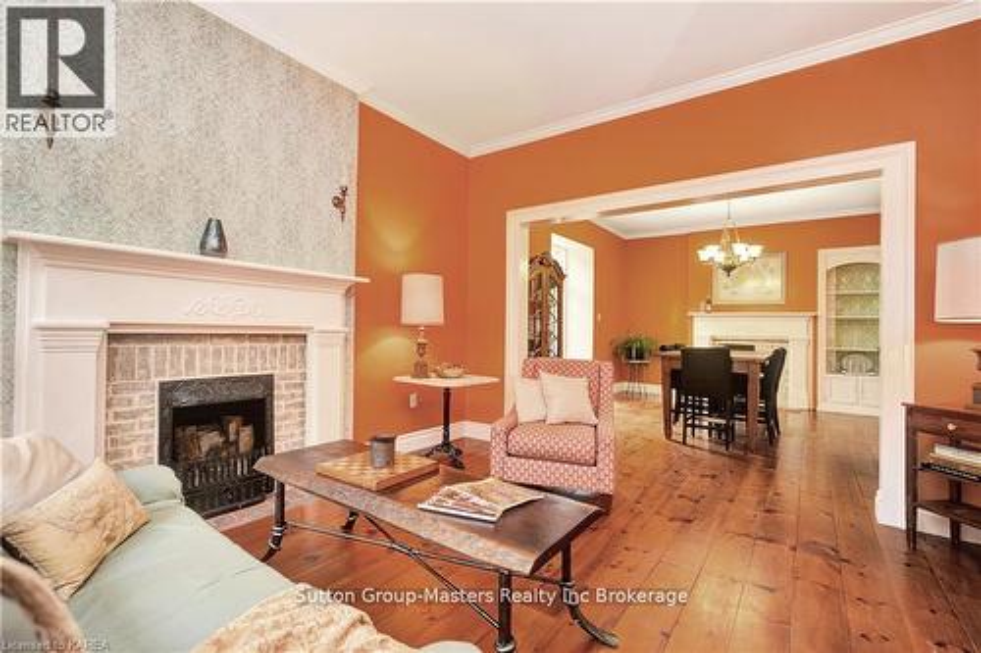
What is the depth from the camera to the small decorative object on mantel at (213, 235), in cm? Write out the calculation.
Opposite edges: (213, 217), (213, 257)
Physical size across the view ≈ 22.2 cm
Size in the image = 257 - 217 = 40 px
Focal length ≈ 450 px
Depth = focal length × physical size / size in the image = 450 × 22.2 / 40 = 249.8 cm
